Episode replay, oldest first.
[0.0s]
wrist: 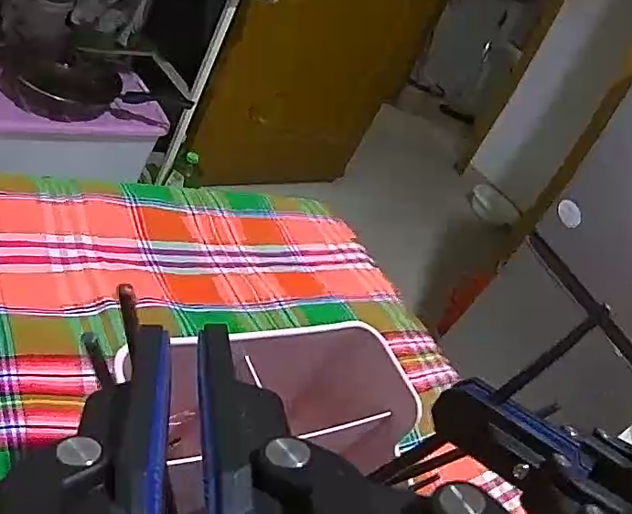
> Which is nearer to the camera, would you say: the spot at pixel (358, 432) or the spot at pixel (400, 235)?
spot at pixel (358, 432)
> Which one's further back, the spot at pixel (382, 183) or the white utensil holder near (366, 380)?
spot at pixel (382, 183)
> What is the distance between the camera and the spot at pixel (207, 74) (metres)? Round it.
1.4
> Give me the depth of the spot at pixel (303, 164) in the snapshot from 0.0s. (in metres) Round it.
2.1
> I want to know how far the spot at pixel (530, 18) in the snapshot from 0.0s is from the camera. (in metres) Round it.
3.6
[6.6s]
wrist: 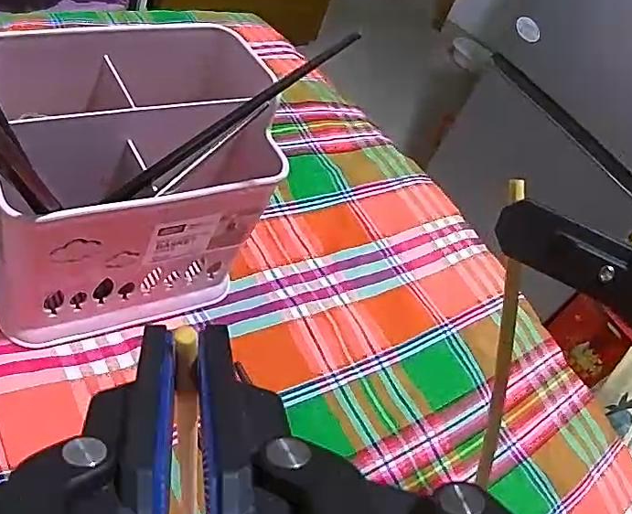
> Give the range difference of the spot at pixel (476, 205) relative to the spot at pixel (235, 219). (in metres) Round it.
1.0
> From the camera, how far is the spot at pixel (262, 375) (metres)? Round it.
0.3
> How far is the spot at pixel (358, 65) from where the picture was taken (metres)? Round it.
2.3
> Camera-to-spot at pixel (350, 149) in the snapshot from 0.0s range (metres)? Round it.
2.3
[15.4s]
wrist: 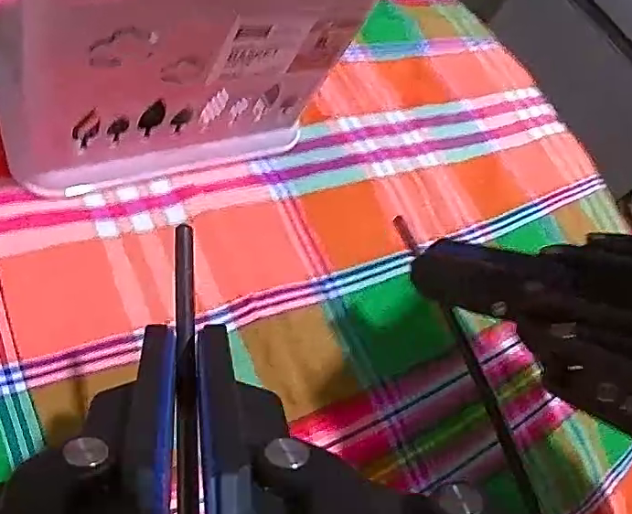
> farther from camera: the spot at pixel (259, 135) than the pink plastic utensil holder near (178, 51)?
yep
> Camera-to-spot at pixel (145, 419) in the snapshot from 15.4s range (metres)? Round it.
0.1
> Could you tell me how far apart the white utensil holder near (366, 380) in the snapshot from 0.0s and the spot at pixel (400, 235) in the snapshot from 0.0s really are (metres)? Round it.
2.0
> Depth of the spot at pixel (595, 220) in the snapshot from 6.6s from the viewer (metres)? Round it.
1.1
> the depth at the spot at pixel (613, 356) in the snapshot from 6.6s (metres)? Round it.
1.3
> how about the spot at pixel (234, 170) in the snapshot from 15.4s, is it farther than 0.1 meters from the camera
yep
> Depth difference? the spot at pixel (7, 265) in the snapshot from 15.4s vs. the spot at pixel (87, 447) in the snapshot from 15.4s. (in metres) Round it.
0.1
